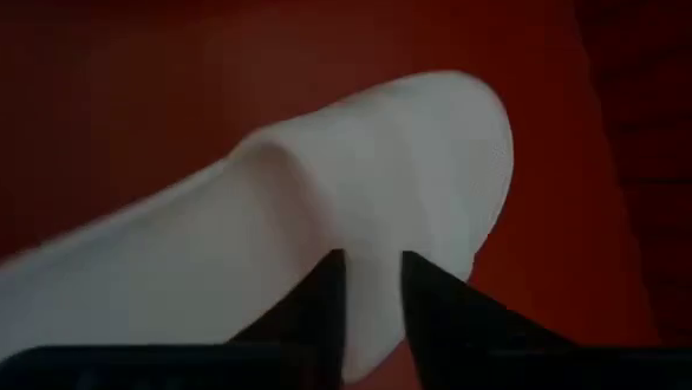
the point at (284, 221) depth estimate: 0.163 m
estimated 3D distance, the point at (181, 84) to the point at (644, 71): 0.239 m
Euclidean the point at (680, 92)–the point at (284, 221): 0.209 m
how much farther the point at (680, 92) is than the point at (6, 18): 0.044 m
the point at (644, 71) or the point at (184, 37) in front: The point at (184, 37)
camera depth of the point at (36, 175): 0.155 m
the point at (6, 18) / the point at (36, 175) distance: 0.064 m
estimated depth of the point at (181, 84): 0.171 m
